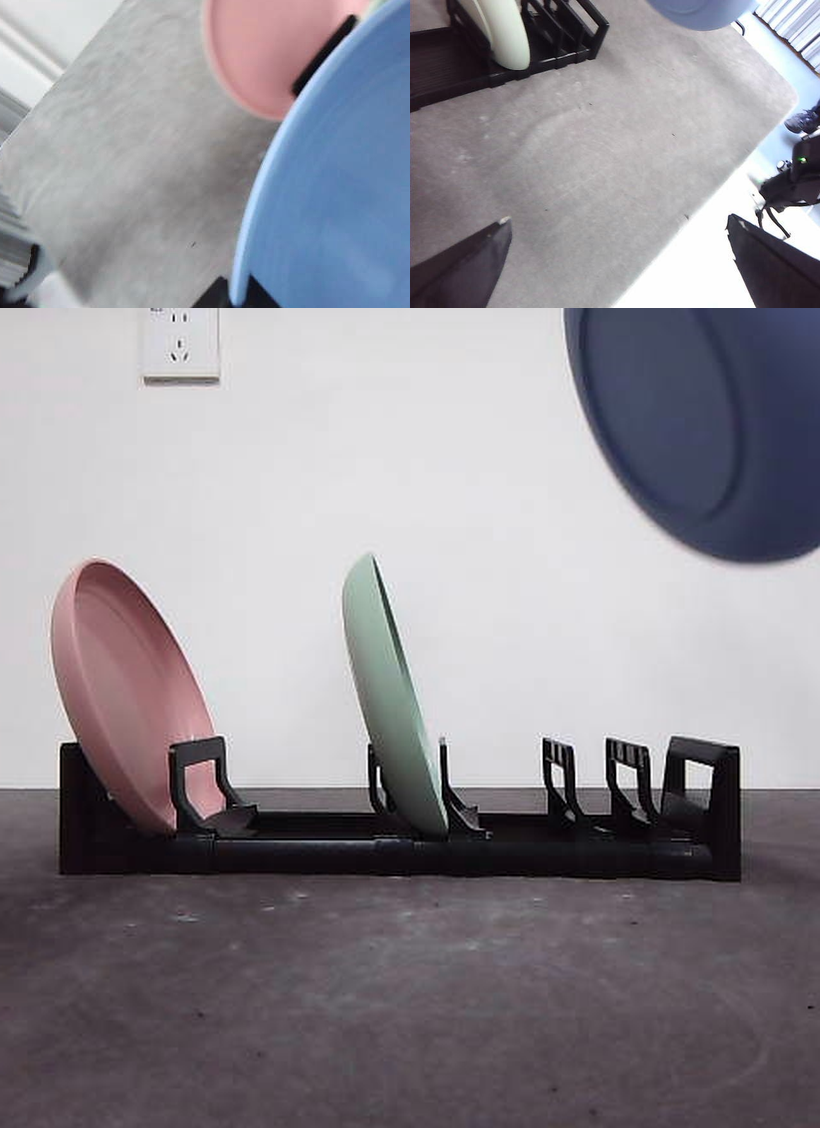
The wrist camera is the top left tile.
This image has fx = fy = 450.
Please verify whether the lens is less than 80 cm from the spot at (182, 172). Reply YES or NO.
YES
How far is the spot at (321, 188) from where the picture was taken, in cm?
14.2 cm from the camera.
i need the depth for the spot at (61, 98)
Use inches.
About 32.6 in.
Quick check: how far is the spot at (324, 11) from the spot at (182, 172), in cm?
Around 26.0 cm, point to point.
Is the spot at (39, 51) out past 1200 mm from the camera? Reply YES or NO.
YES
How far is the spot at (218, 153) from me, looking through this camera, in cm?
Close to 57.7 cm.
